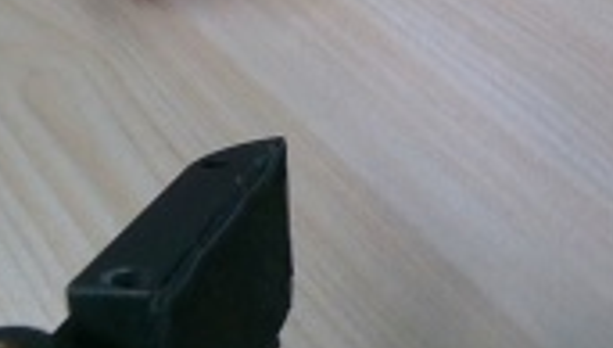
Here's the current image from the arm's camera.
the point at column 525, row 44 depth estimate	6.4 inches.
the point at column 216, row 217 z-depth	3.2 inches.
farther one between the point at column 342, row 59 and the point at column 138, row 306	The point at column 342, row 59.
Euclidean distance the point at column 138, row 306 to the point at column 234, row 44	4.9 inches.
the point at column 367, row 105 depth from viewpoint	6.6 inches.
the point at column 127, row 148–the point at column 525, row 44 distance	3.5 inches.
